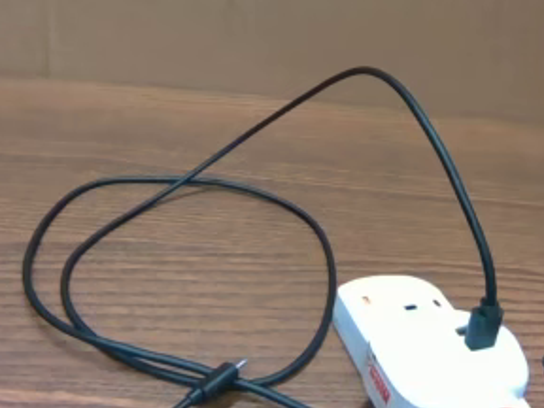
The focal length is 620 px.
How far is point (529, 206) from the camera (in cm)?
49.2
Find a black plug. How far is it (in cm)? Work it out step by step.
Position in the image: (486, 322)
Edges: (477, 347), (490, 302)
Size in the image = √((490 - 477)² + (347 - 302)²) = 47 px
Actual size ≈ 2.1 cm
Distance = focal length · actual size / size in the image = 620 · 2.1 / 47 = 27.7 cm
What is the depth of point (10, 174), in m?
0.453
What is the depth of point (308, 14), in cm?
60.3
